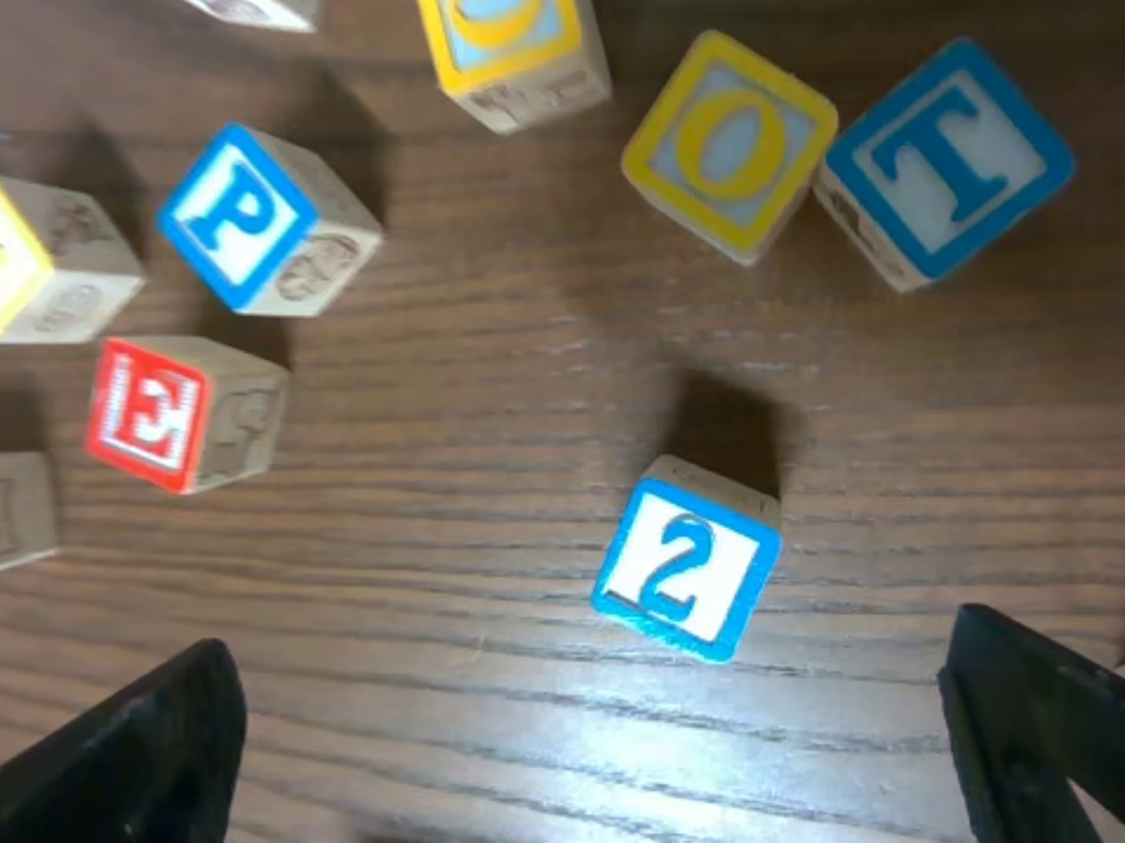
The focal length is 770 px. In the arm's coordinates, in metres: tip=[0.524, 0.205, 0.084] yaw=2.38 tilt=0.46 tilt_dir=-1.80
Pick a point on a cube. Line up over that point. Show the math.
Cube: at (693, 552)
Where the gripper would land: (645, 584)
Gap right in the image ~ 0.009 m
Gap up in the image ~ 0.007 m
Image right, in the arm's axes = (cos(yaw), sin(yaw)) = (cos(2.38), sin(2.38)) = (-0.724, 0.690)
Image up, in the arm's axes = (-sin(yaw), cos(yaw)) = (-0.690, -0.724)
Move = gap right * image right + gap up * image up = 0.009 * (-0.724, 0.690) + 0.007 * (-0.690, -0.724) = (-0.011, 0.001) m
Goal = tip + move = (0.524, 0.205) + (-0.011, 0.001) = (0.513, 0.206) m
Length of the move = sqrt((-0.011)**2 + 0.001**2) = 0.011 m
Lined up before the move (within 0.02 m)? 0.011 < 0.02, so yes
